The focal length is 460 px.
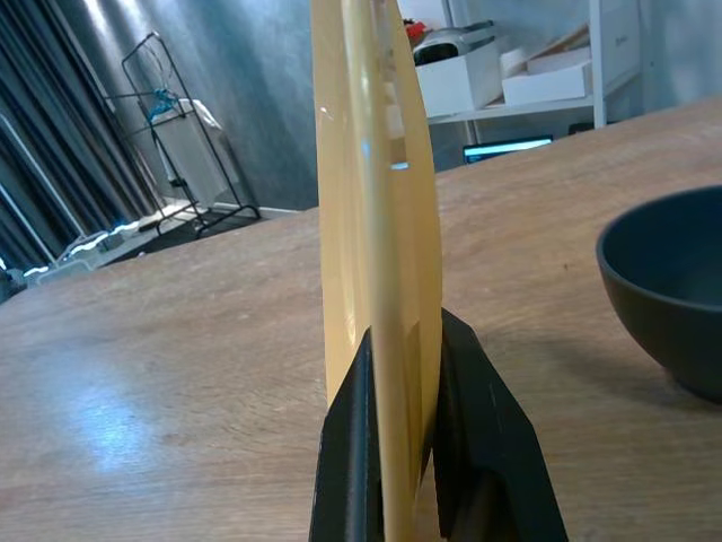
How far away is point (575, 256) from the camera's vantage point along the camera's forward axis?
0.288 m

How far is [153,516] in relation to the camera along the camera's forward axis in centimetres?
20.6

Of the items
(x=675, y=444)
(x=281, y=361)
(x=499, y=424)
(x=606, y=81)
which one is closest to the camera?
(x=499, y=424)

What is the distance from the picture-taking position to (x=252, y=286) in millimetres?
413

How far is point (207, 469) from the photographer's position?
0.732ft

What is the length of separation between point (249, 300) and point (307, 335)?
0.330 ft

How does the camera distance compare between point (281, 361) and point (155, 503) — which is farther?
point (281, 361)

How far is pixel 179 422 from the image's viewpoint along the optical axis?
0.264 meters

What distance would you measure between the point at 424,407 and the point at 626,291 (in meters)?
0.127

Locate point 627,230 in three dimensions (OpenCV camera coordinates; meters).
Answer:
(0.121, -0.014, 0.204)

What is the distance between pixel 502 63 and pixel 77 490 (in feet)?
4.348

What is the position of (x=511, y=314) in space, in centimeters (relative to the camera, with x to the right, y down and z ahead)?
(8.6, 3.0, 25.6)

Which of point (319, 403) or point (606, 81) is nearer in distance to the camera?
point (319, 403)

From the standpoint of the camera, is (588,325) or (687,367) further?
(588,325)

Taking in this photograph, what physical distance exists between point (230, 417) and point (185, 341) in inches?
4.97

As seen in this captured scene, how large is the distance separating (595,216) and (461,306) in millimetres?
130

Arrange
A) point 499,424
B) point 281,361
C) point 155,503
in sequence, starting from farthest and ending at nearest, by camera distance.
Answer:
point 281,361, point 155,503, point 499,424

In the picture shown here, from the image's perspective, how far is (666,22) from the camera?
1084mm

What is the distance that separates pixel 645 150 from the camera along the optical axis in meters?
0.397

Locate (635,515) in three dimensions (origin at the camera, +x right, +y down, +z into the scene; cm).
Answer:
(8.8, 8.1, 14.3)

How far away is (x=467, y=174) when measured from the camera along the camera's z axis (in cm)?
48.8

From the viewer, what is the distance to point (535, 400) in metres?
0.198

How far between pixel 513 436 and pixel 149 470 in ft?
0.757
